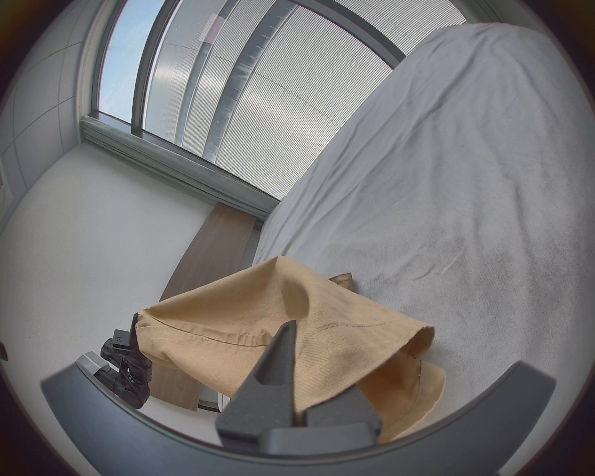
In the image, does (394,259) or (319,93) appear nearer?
(394,259)

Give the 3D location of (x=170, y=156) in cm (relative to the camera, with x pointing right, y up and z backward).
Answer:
(-103.8, 67.0, -102.4)

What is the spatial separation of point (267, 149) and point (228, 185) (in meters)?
0.430

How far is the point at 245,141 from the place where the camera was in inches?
43.14

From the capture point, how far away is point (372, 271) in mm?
264

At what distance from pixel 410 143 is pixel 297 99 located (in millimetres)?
936

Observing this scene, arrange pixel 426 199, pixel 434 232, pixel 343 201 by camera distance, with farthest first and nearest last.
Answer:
pixel 343 201 → pixel 426 199 → pixel 434 232

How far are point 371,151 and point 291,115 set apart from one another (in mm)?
815

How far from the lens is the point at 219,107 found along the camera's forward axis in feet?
2.970

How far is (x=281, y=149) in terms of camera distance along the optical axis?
112.3 centimetres

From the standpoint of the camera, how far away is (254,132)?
1044 millimetres

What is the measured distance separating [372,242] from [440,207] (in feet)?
0.448

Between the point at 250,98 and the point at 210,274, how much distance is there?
124.3 centimetres

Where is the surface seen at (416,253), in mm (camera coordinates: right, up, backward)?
(175, -23, -203)

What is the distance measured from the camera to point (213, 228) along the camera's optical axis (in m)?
1.216

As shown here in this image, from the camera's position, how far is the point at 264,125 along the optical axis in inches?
39.33

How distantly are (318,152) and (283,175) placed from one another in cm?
33.9

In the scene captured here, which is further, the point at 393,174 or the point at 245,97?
the point at 245,97

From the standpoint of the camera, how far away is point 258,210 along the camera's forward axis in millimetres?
1407

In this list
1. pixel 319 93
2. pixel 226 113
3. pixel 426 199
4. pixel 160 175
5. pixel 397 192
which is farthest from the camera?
pixel 160 175

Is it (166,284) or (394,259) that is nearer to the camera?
(394,259)

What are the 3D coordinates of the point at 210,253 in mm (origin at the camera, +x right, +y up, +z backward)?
(-634, -115, -1096)

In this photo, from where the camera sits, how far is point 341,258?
0.351m
